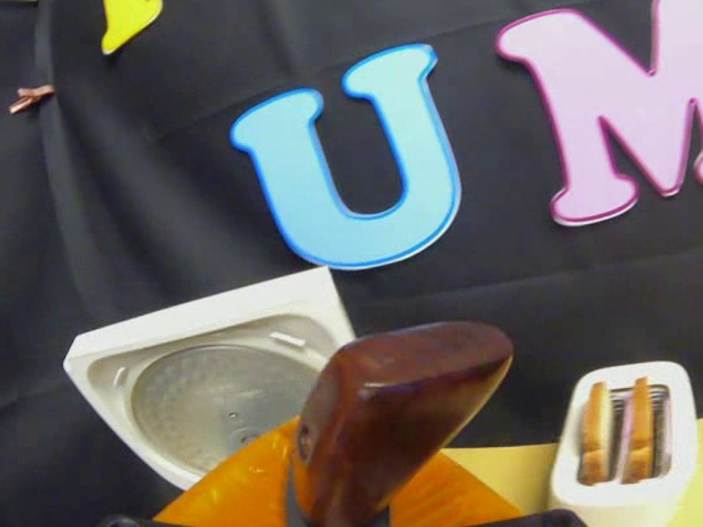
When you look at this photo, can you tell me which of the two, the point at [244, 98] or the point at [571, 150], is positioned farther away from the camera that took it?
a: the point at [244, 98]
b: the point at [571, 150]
a
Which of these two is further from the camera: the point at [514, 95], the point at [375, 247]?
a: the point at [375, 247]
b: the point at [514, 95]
a
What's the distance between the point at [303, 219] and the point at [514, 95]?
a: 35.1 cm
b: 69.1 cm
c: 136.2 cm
a
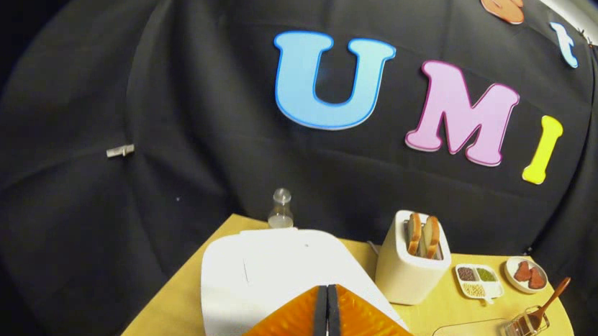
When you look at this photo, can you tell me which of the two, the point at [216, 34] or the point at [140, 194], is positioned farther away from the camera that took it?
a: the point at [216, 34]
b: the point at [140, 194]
b
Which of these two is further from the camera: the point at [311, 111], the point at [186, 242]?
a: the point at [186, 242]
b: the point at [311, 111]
a
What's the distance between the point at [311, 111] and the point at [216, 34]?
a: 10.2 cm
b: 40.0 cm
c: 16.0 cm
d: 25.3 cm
b
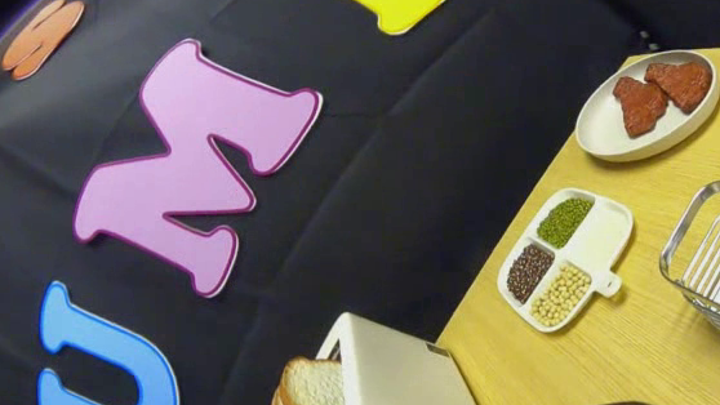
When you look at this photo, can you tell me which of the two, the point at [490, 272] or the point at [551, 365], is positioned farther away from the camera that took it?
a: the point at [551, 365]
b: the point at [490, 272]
b
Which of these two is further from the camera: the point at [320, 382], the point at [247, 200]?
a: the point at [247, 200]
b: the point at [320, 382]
a
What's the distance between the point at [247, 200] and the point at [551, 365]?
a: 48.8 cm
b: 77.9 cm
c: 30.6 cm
a
